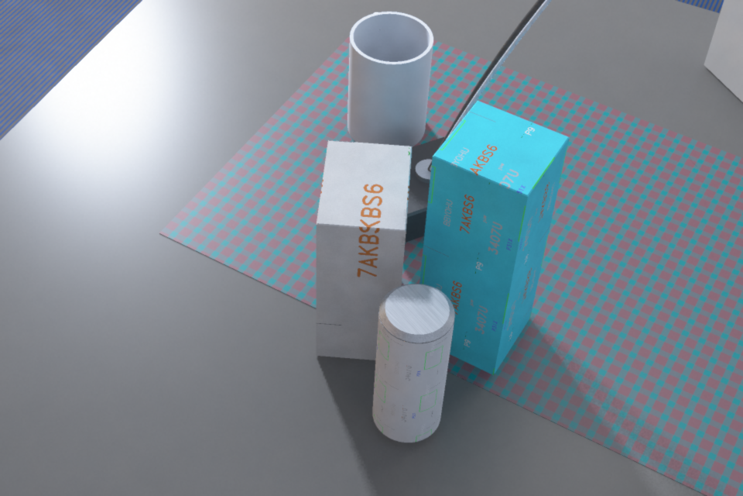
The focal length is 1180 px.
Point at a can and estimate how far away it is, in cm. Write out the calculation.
Pixel: (412, 361)
Endpoints: (376, 358), (447, 368)
Apparent span = sqrt((447 - 376)**2 + (368 - 358)**2) = 72 px
True span ~ 5.1 cm
Distance from the camera = focal length * true span / apparent span = 1180 * 5.1 / 72 = 83.6 cm
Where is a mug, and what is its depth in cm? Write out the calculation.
Pixel: (388, 86)
Endpoints: (349, 74), (429, 81)
Apparent span = sqrt((429 - 349)**2 + (81 - 74)**2) = 80 px
True span ~ 7.3 cm
Distance from the camera = focal length * true span / apparent span = 1180 * 7.3 / 80 = 107.7 cm
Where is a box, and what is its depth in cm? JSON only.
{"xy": [491, 227], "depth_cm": 83.6}
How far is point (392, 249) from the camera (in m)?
0.855
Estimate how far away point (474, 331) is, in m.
0.925
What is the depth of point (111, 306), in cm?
98.5
